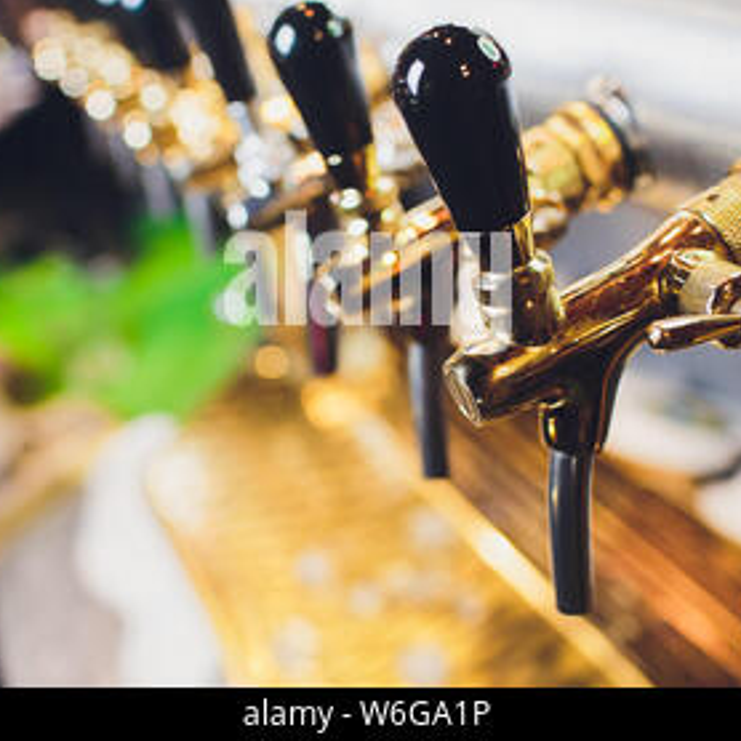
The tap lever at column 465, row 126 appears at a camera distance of seventeen inches.
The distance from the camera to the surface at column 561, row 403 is twenty inches.
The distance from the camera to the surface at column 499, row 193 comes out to eighteen inches.
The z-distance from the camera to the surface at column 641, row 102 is twenty-four inches.
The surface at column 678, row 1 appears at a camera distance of twenty-three inches.
